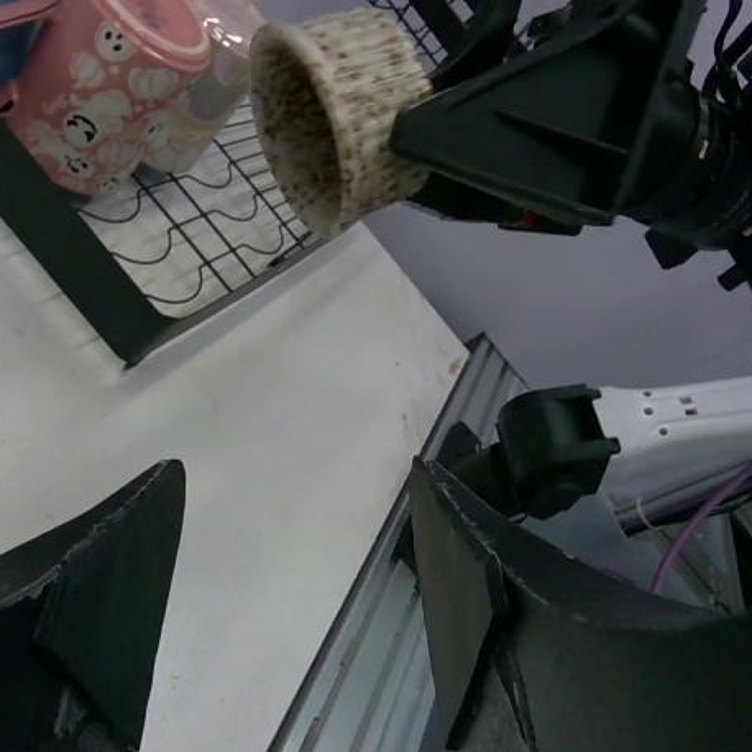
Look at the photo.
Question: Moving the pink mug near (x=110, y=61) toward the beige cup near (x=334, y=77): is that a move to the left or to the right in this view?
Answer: right

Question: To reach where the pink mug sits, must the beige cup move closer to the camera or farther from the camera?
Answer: farther

